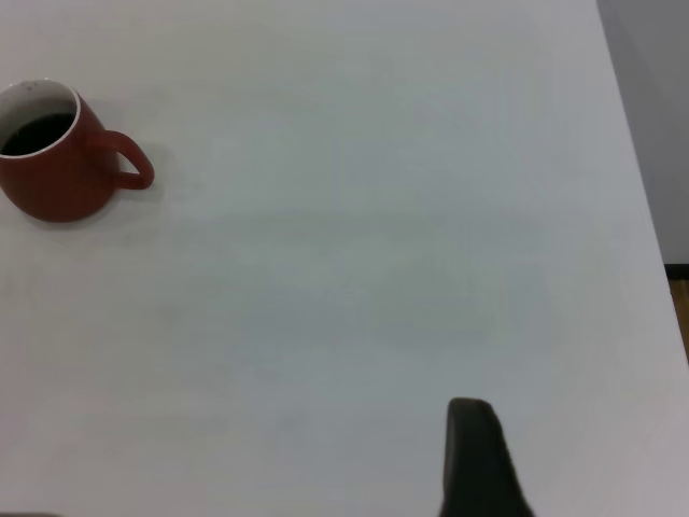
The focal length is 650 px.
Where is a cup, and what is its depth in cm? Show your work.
Position in the image: (54, 163)
Opposite edges: (77, 93), (77, 220)
Size in pixels = 220 - 93 = 127 px
Actual size ≈ 10.8 cm
Distance from the camera = focal length * actual size / size in pixels = 650 * 10.8 / 127 = 55.3 cm
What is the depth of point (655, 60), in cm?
82.4
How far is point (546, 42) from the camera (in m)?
0.677
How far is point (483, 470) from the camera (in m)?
0.097
